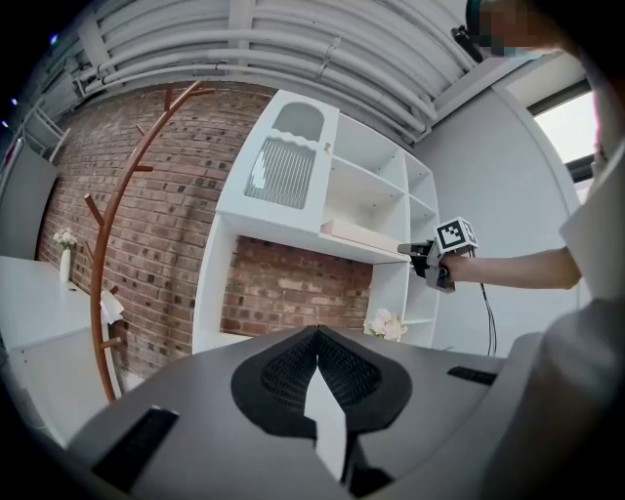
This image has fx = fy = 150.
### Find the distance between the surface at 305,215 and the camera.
42 centimetres

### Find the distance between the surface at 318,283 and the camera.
74 centimetres

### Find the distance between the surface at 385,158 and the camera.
75 centimetres

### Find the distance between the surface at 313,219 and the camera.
42 centimetres

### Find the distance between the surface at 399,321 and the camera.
49 centimetres

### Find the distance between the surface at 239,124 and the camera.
71 centimetres

